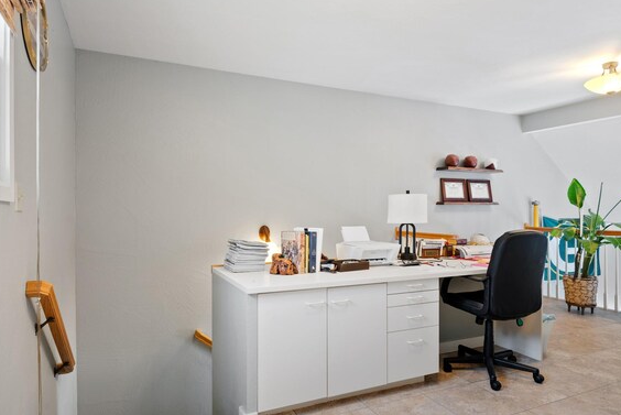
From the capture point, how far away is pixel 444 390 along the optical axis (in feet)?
8.44

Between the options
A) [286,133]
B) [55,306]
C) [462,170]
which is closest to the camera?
[55,306]

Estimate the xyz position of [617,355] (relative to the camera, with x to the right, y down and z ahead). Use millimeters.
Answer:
(2446, 1177, 3140)

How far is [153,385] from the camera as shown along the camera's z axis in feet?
11.0

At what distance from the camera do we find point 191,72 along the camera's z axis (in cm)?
356

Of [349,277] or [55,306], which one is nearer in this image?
[55,306]

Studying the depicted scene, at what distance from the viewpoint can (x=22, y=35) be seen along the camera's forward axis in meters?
1.63

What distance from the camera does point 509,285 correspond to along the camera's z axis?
255 cm

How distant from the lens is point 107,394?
3.20 metres

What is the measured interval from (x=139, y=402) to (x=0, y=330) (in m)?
2.41

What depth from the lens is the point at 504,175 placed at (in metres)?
5.31

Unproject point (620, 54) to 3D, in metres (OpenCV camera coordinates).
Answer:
(2.56, -1.26, 3.27)

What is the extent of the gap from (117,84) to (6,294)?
7.95 feet

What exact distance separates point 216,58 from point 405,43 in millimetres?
1559

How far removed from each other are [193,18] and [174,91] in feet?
3.00

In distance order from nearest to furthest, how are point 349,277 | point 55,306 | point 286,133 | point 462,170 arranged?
1. point 55,306
2. point 349,277
3. point 286,133
4. point 462,170

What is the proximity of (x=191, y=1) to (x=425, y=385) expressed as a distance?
2878mm

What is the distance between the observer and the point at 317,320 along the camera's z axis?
7.48ft

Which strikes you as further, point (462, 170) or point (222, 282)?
point (462, 170)

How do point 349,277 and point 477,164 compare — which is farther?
point 477,164

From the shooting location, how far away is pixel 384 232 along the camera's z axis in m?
4.41

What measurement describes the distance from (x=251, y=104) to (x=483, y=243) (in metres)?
2.59

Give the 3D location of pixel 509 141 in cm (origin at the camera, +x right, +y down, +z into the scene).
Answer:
(267, -89, 534)
